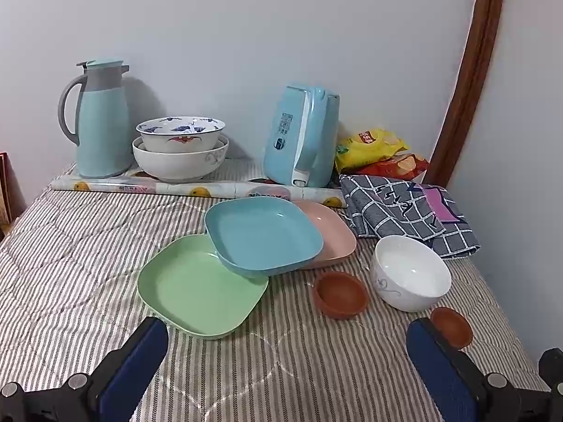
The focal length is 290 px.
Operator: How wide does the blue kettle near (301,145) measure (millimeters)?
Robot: About 131 mm across.
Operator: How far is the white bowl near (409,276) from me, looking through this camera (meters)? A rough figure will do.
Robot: About 0.40 m from the camera.
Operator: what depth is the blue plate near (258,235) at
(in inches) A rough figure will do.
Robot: That's 15 in.
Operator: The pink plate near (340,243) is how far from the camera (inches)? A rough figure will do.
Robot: Around 18 in.
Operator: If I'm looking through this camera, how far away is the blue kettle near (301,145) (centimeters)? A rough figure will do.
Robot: Close to 50 cm.
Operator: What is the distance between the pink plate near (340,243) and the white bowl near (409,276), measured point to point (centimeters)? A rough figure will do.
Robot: Approximately 12 cm.
